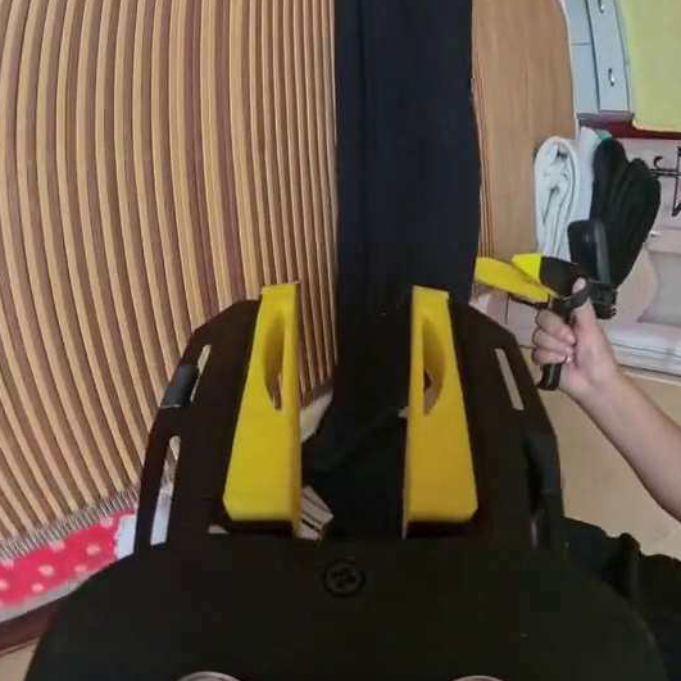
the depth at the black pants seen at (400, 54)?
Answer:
30.3 cm
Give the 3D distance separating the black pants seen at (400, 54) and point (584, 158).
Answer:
58.4 cm
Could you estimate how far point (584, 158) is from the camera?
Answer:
62.1 cm
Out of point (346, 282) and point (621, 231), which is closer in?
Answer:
Point (346, 282)
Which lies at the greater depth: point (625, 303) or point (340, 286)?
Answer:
Point (625, 303)
